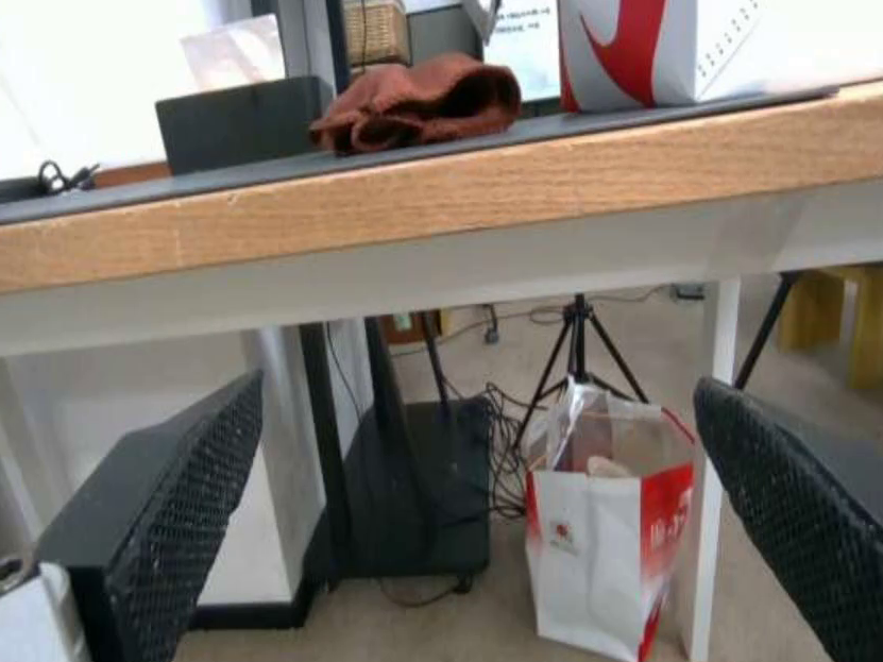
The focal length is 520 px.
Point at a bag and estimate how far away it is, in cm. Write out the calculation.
Position in the image: (610, 505)
Edges: (527, 501), (678, 543)
Size in pixels = √((678 - 527)² + (543 - 501)²) = 157 px
Real size ≈ 27.1 cm
Depth = focal length × real size / size in pixels = 520 × 27.1 / 157 = 89.8 cm
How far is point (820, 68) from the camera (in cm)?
25.1
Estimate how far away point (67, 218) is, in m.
0.226
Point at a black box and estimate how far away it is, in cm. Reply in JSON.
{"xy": [252, 122], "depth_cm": 71.3}
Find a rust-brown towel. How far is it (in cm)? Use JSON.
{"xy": [447, 99], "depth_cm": 29.0}
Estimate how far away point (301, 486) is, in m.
1.189
